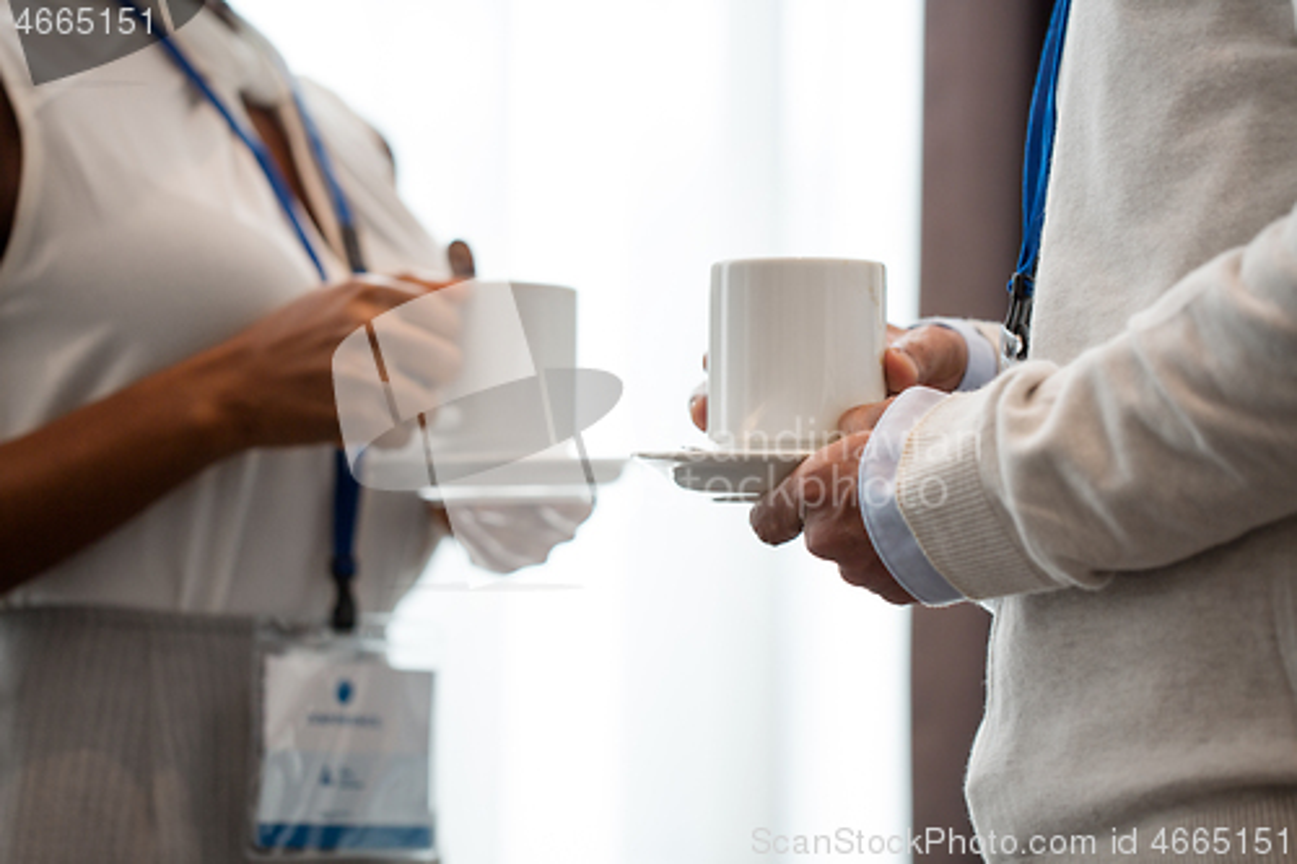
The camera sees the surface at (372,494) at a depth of 34 in.
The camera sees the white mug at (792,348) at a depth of 26 in.
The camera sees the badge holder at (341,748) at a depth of 31 in.
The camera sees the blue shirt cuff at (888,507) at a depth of 23 in.
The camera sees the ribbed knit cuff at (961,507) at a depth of 22 in.
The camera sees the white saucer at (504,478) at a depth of 28 in.
